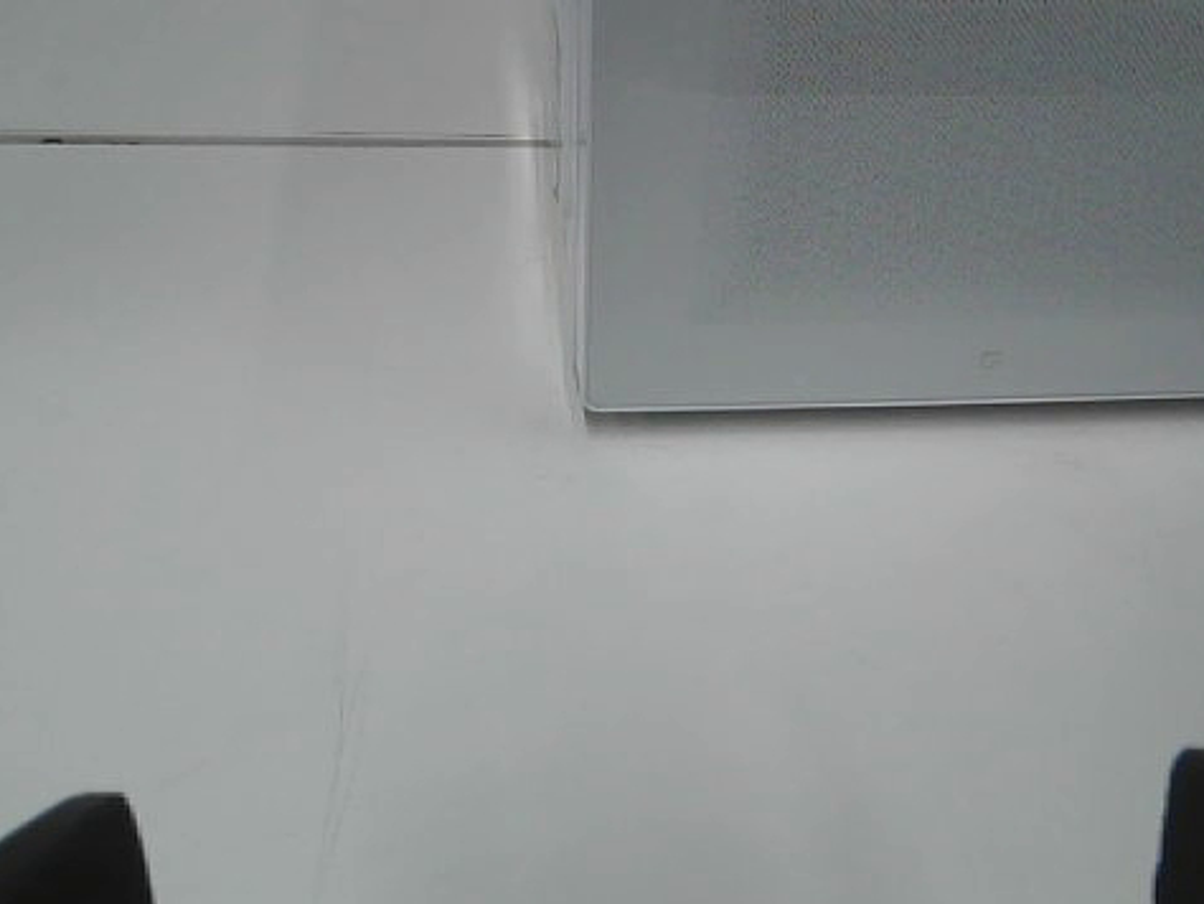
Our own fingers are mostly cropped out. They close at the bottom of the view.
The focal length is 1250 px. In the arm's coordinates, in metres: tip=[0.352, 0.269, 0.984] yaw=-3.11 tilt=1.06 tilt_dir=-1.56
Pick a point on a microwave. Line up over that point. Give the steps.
Microwave: at (999, 206)
Spot straight below the gripper: below the picture
Gap right in the picture ≈ 0.143 m
Gap up in the picture ≈ 0.363 m
Picture right, in the arm's axes = (cos(yaw), sin(yaw)) = (cos(-3.11), sin(-3.11)) = (-1.000, -0.032)
Picture up, in the arm's axes = (-sin(yaw), cos(yaw)) = (0.032, -1.000)
Move = gap right · picture right + gap up · picture up = 0.143 · (-1.000, -0.032) + 0.363 · (0.032, -1.000) = (-0.131, -0.368) m
New position = tip + move = (0.352, 0.269) + (-0.131, -0.368) = (0.221, -0.099) m
Distance to move = √((-0.131)² + (-0.368)²) = 0.391 m
Lined up to begin with (within 0.02 m)? 0.391 ≥ 0.02, so no
